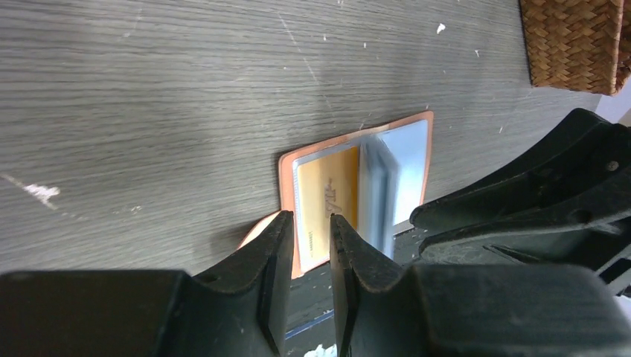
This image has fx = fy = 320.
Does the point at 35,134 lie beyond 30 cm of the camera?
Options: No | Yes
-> No
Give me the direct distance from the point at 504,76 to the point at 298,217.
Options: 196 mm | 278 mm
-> 278 mm
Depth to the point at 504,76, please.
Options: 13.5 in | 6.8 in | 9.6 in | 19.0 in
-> 13.5 in
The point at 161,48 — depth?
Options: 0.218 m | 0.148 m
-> 0.148 m
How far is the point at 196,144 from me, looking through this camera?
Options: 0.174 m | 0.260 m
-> 0.174 m
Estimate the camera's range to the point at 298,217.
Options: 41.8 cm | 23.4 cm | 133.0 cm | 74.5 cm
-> 23.4 cm
